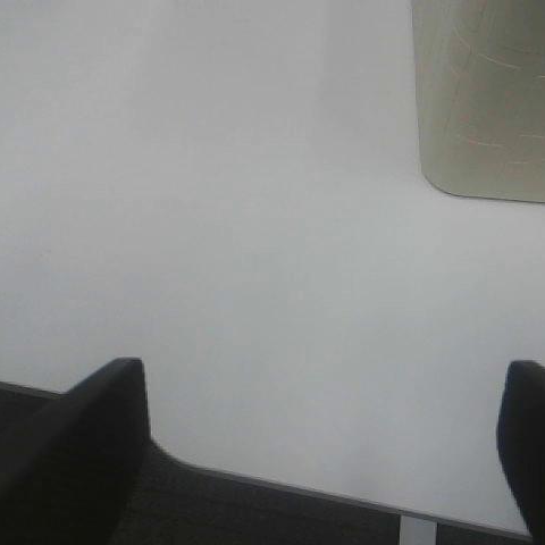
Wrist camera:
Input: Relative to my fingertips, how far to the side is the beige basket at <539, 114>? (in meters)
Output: 0.150m to the right
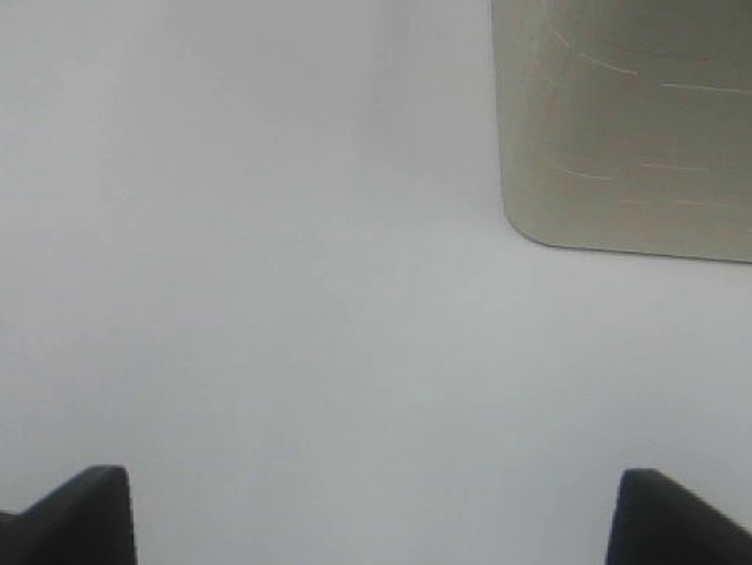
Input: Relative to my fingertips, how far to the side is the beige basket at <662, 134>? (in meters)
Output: 0.149m to the right
